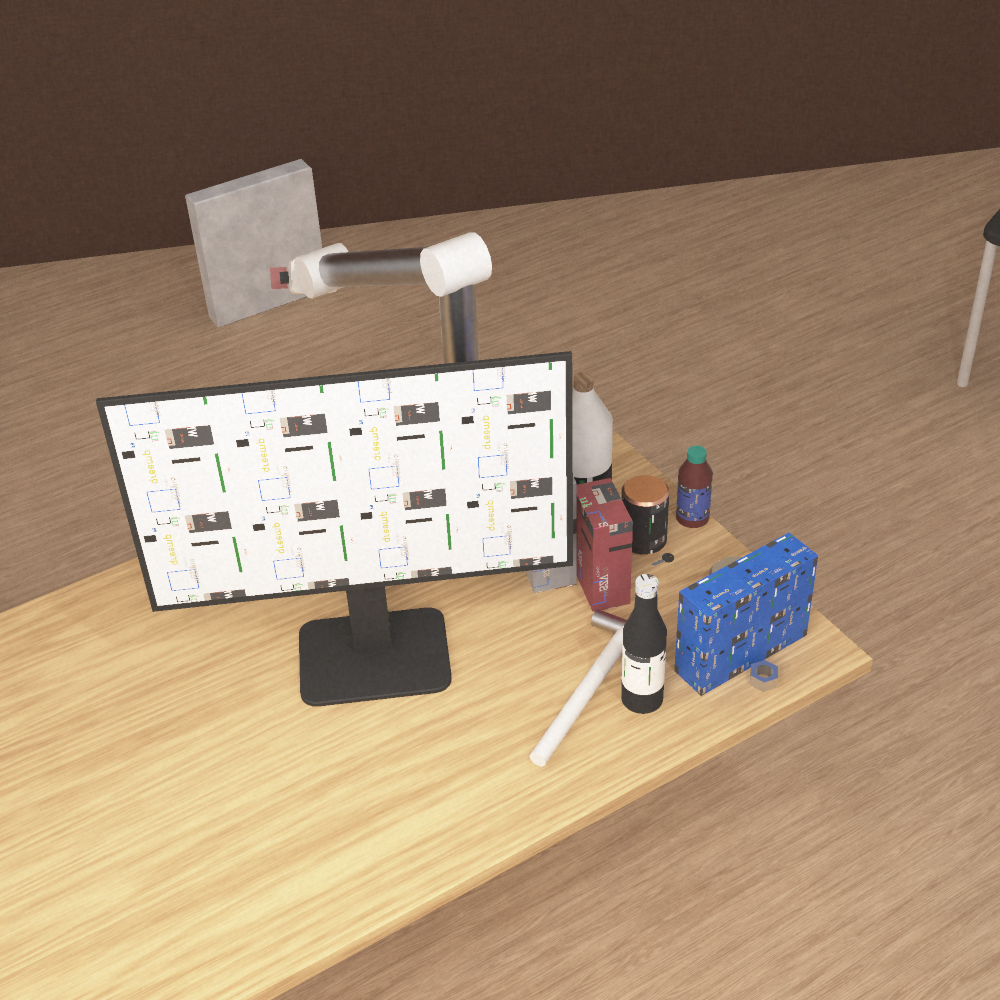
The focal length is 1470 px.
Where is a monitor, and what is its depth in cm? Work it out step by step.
Pixel: (350, 501)
Opposite edges: (138, 559), (572, 516)
Size in the image = √((572 - 138)² + (559 - 516)²) = 436 px
Real size ≈ 59.6 cm
Depth = focal length · real size / size in the image = 1470 · 59.6 / 436 = 200.9 cm
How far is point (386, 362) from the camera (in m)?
4.012
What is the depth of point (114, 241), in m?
4.468
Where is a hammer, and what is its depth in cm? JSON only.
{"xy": [583, 688], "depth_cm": 208.1}
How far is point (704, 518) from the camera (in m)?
2.359
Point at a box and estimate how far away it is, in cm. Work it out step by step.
Pixel: (744, 613)
Opposite edges: (676, 651), (815, 571)
Size in the image = √((815 - 676)² + (651 - 571)²) = 160 px
Real size ≈ 22.9 cm
Depth = focal length · real size / size in the image = 1470 · 22.9 / 160 = 210.4 cm
